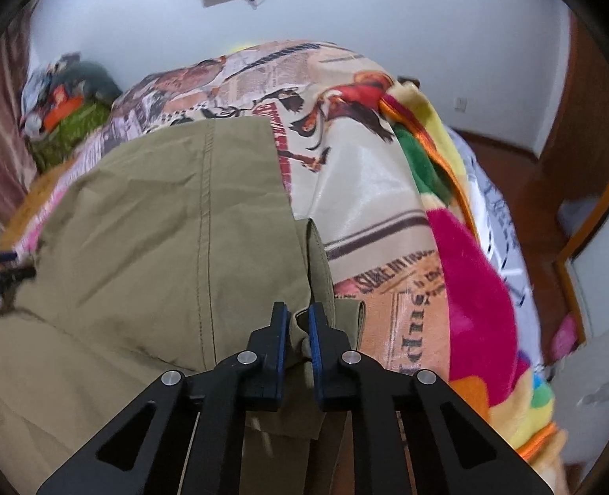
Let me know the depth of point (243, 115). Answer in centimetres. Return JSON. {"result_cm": 26.3}
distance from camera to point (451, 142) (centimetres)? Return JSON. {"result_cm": 22.3}
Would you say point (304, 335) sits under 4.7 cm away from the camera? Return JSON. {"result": false}
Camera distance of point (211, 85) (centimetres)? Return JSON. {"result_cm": 41.2}
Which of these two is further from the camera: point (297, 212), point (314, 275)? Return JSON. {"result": "point (297, 212)"}
